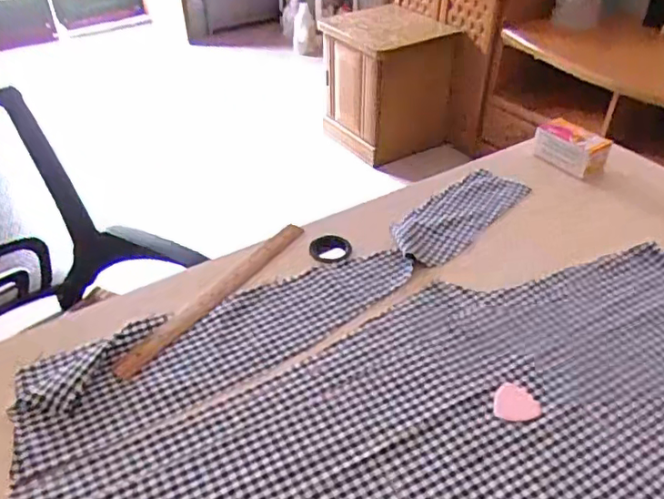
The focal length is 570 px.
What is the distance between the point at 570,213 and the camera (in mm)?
888

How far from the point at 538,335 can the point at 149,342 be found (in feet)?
1.477

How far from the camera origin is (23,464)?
0.539 metres

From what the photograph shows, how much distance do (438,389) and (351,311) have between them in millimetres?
148

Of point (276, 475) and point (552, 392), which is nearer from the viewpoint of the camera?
point (276, 475)

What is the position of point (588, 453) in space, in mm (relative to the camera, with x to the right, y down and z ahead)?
(247, 196, 550)

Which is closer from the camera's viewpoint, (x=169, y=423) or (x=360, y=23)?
(x=169, y=423)

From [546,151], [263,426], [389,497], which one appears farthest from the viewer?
[546,151]

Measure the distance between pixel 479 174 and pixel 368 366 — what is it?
0.442 metres

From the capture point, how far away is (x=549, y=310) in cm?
69.5

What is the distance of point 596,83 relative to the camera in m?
1.745

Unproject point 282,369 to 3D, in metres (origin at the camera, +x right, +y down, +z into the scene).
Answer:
(-0.055, 0.132, 0.630)

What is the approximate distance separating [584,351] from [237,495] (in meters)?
0.408

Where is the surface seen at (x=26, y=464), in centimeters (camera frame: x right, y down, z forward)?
(-28.8, 20.3, 54.0)

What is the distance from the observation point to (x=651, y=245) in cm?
77.3

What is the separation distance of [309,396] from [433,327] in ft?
0.567

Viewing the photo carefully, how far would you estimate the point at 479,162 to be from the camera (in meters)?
0.968

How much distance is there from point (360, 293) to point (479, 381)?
18.4 cm

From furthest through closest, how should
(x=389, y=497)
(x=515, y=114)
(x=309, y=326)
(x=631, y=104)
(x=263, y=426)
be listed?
(x=515, y=114)
(x=631, y=104)
(x=309, y=326)
(x=263, y=426)
(x=389, y=497)

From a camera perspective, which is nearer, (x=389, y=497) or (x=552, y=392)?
(x=389, y=497)

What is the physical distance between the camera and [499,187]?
0.909 m

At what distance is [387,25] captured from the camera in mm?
2002

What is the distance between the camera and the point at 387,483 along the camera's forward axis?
1.717 ft
